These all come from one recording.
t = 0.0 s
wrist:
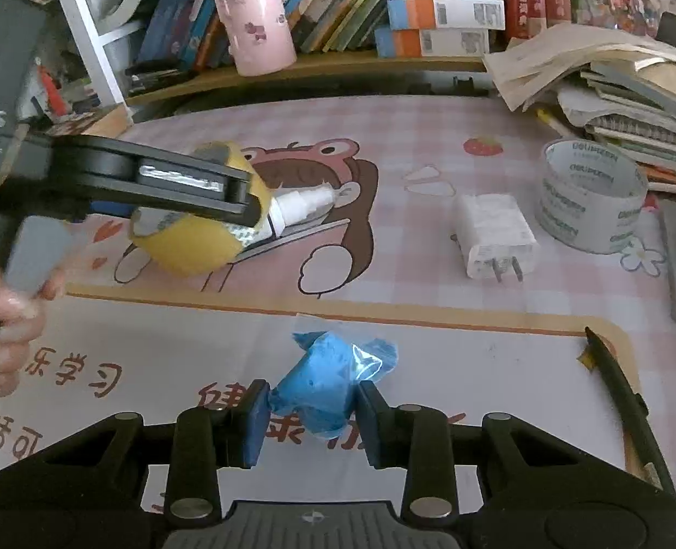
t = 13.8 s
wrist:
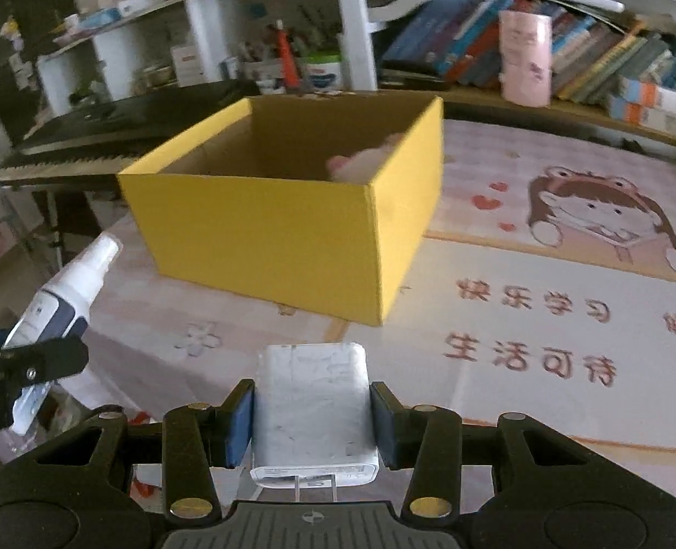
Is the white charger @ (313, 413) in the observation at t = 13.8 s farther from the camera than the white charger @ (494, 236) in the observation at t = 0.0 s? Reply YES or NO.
NO
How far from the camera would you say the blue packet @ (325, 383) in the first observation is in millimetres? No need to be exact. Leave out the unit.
129
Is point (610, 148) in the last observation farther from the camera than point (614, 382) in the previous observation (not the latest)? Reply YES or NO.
YES
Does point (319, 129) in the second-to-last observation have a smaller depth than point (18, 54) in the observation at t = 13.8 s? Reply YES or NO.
YES
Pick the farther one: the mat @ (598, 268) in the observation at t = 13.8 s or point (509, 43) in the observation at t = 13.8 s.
point (509, 43) in the observation at t = 13.8 s
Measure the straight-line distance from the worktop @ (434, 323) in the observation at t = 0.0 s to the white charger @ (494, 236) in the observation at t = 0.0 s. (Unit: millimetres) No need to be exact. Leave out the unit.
60
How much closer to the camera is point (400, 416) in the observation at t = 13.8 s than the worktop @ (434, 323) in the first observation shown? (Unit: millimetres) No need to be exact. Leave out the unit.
116
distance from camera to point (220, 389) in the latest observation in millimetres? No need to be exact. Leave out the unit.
271
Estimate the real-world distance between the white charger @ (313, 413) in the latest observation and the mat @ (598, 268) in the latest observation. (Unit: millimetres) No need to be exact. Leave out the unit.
324
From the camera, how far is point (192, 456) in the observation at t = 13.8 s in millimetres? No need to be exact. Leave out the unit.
68
